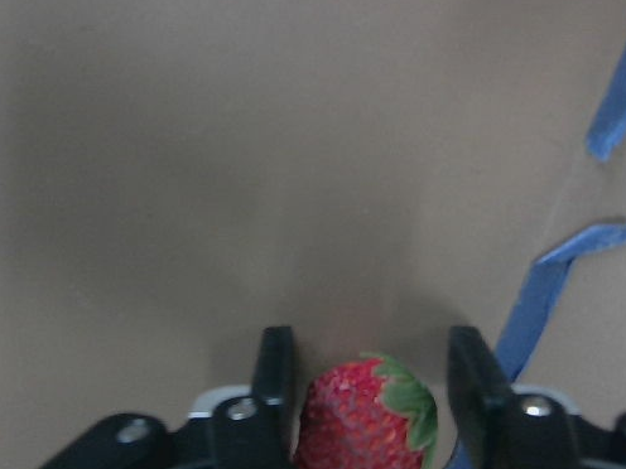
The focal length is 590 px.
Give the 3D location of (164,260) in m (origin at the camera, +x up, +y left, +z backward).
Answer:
(-0.006, 0.037, -0.150)

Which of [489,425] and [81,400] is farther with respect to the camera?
[81,400]

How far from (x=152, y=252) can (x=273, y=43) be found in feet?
0.196

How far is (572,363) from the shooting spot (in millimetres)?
154

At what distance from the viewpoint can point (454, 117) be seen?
0.134m

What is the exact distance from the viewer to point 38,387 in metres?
0.165

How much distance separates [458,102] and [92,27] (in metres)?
0.084

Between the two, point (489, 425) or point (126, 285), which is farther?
point (126, 285)

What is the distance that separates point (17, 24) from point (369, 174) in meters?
0.086

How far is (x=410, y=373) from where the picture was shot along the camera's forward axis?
14.4 cm

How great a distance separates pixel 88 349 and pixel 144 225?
0.040m

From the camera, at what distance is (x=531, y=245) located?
0.470 ft

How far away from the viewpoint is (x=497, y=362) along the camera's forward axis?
134 mm

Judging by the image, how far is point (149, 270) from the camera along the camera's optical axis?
15.1 cm

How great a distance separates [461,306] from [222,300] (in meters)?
0.061

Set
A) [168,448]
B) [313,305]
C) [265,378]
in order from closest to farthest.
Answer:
[168,448] → [265,378] → [313,305]

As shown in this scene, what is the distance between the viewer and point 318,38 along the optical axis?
0.426 feet

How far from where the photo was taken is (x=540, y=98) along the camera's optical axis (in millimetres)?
131

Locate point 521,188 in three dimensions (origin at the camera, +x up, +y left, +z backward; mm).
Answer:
(11, -50, -139)

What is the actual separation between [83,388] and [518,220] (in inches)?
4.86

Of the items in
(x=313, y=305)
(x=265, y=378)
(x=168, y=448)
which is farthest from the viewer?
(x=313, y=305)

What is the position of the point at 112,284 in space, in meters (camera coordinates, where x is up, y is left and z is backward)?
(-0.013, 0.051, -0.153)
